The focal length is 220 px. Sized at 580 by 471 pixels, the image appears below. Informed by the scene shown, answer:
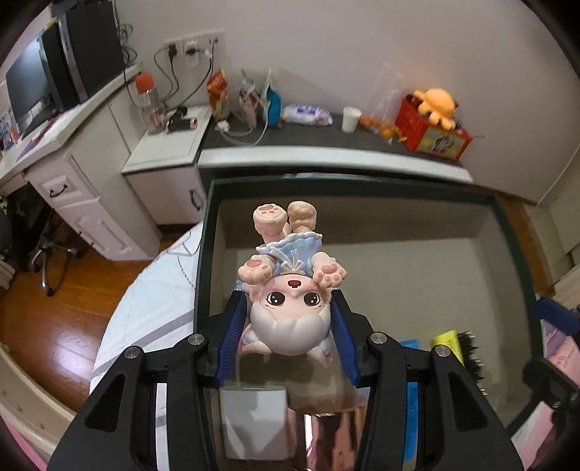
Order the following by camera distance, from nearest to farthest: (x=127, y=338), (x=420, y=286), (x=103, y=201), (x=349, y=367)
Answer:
(x=349, y=367) < (x=127, y=338) < (x=420, y=286) < (x=103, y=201)

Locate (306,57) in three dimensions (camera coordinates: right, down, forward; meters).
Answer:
(0.081, -0.693, 0.642)

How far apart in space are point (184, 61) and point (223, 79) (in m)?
0.188

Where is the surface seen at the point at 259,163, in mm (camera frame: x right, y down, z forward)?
(-81, -238, 679)

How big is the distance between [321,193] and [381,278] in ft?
0.273

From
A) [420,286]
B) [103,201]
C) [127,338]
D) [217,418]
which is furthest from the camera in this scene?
[103,201]

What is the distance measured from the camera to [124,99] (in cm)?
53.9

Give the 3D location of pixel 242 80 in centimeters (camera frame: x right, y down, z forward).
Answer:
(-16.9, -63.3, 71.7)

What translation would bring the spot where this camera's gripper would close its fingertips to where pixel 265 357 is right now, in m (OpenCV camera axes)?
(-0.013, 0.044, 0.002)

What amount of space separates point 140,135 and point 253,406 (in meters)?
0.984

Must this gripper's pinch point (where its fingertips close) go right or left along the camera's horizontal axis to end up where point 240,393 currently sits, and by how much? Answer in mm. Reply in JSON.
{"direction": "left", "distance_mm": 25}

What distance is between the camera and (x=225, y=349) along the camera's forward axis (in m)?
0.071

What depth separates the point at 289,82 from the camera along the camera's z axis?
738 mm

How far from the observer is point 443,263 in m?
0.173

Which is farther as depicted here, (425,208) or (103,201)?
(103,201)

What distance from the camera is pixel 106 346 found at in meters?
0.124

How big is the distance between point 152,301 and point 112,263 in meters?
1.067

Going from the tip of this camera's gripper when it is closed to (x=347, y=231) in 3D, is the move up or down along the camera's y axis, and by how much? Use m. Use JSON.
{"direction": "up", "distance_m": 0.041}

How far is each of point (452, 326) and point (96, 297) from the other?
127.5 centimetres

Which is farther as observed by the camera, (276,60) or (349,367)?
(276,60)

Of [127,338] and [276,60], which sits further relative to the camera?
[276,60]

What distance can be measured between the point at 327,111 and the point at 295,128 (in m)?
0.197

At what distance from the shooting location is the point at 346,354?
7.3cm

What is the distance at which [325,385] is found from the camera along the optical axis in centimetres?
12.4

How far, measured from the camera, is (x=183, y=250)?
6.81 inches

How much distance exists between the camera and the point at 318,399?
0.388ft

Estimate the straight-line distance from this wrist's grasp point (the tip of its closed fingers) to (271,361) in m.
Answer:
0.047
